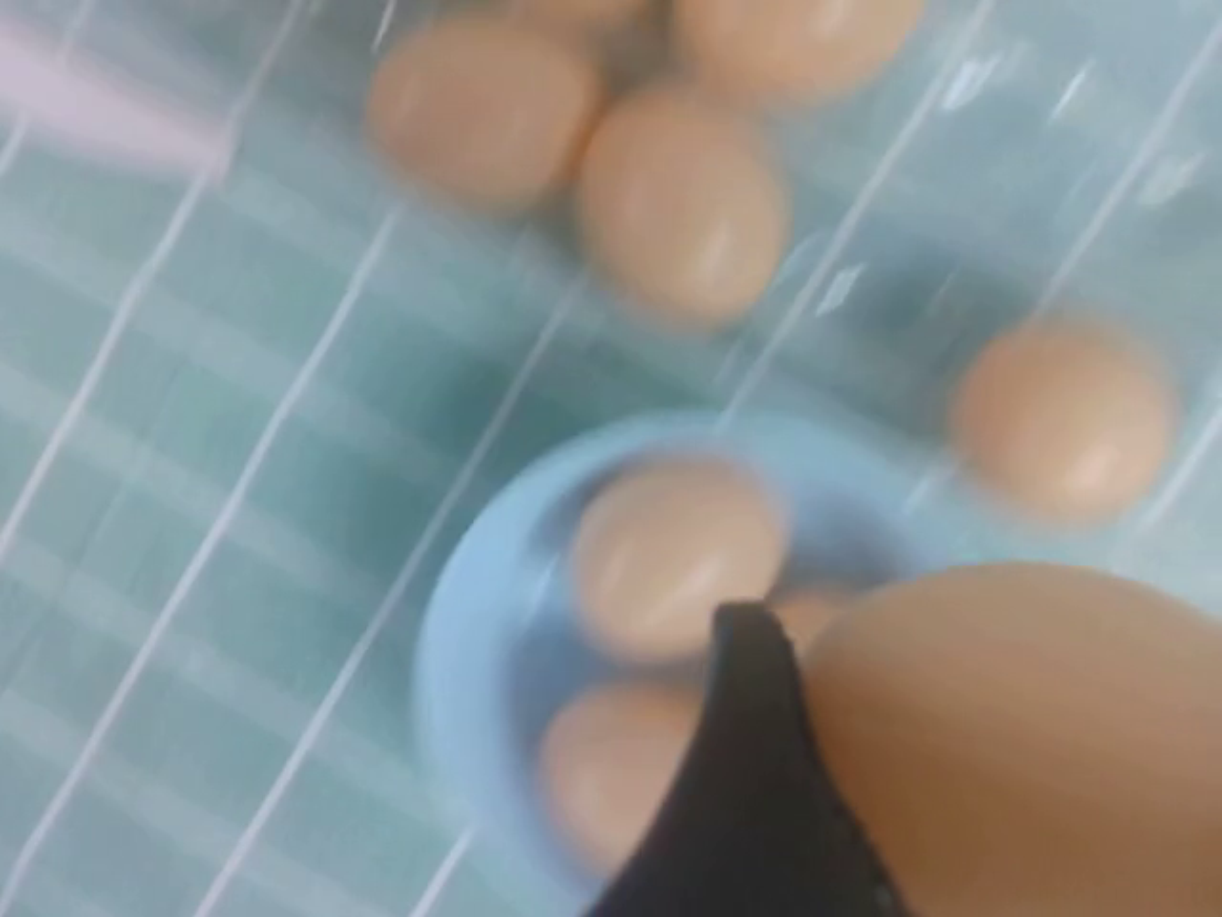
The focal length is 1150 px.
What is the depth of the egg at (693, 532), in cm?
24.8
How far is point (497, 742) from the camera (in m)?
0.27
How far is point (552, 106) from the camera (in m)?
0.24
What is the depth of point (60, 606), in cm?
30.0
